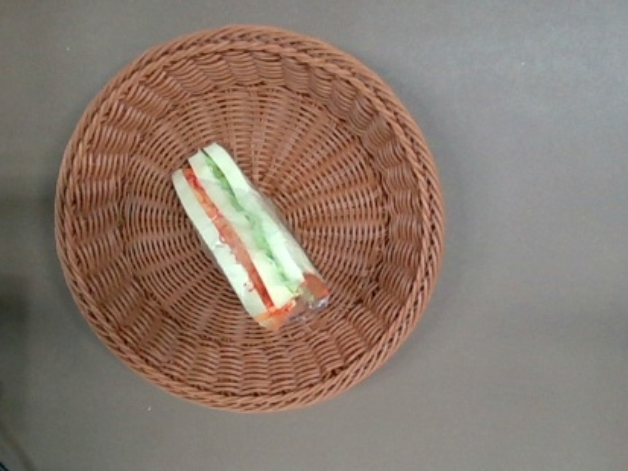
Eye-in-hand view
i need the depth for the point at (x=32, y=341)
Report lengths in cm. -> 52 cm
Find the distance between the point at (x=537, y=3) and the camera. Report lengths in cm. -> 46 cm
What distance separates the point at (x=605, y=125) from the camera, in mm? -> 479 mm
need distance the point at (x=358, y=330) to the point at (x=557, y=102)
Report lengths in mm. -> 239 mm
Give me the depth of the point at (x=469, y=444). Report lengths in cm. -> 53 cm
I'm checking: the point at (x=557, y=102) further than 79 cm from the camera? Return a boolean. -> false
